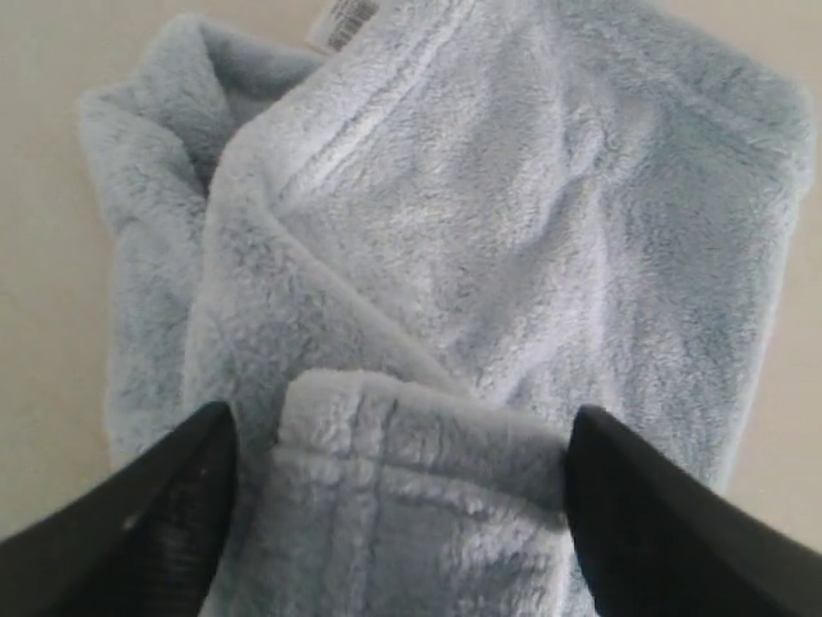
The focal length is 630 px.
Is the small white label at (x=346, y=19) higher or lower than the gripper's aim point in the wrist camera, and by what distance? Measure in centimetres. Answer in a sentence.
Aligning the fingers with the small white label at (x=346, y=19), as seen in the wrist camera, takes a vertical move of 7.9cm up.
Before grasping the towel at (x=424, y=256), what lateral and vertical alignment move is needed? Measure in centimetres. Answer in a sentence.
You point straight at the towel at (x=424, y=256) after moving 0.6cm right and 1.0cm up.
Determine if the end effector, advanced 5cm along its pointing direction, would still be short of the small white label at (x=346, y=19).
Yep.
